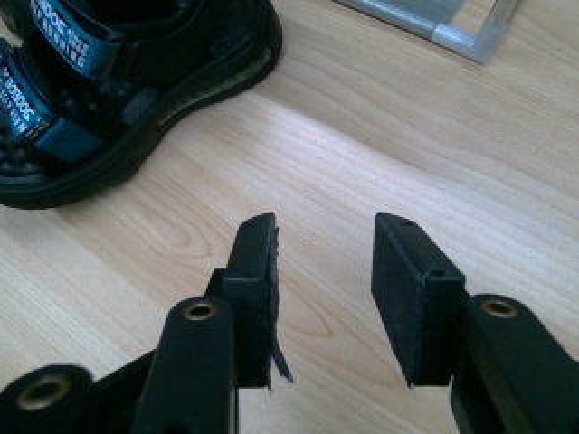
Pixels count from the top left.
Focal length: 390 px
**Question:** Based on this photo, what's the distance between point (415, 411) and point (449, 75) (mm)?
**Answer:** Around 188 mm.

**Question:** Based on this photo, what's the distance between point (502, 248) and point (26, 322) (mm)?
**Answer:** Around 253 mm.

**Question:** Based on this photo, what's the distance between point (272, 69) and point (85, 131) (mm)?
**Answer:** Around 115 mm.

